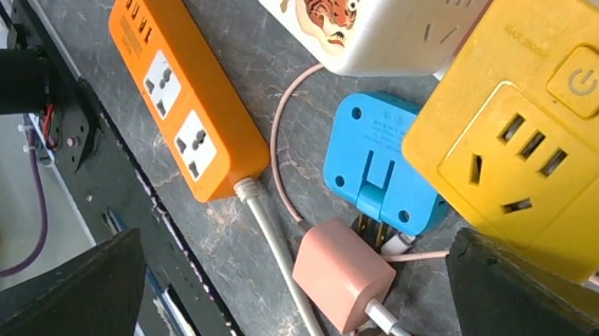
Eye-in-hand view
Which direction on screen, down or up, brings the blue plug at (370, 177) to the yellow cube adapter?
=> up
The blue plug is the destination. Which way should the yellow cube adapter be pushed: left or right?
=> left
which direction in depth does the blue plug travel to get to the yellow cube adapter: farther from the camera or closer to it?
=> closer
